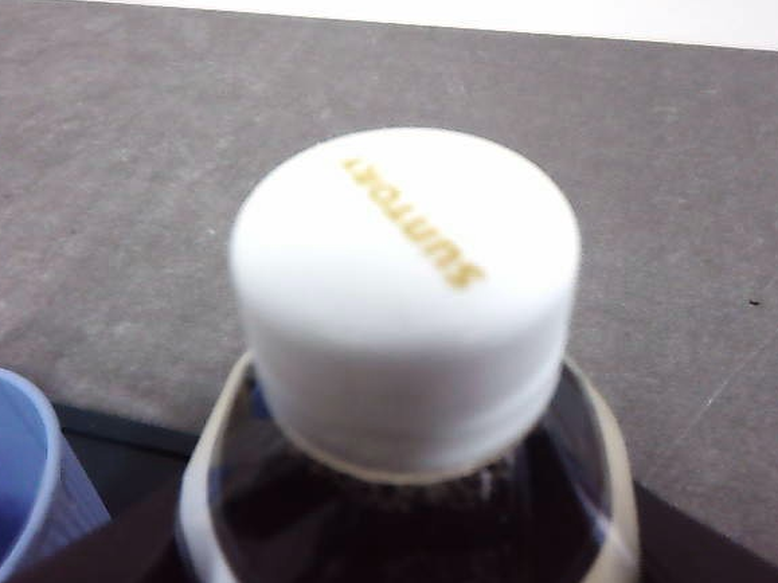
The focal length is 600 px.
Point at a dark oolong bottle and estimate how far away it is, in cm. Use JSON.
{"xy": [405, 452], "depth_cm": 6.3}
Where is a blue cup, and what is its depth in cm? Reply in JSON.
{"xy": [22, 495], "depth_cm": 19.7}
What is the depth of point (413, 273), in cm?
6.3
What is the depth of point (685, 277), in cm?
32.4
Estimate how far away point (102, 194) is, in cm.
38.8
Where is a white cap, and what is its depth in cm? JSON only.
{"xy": [405, 259], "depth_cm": 6.4}
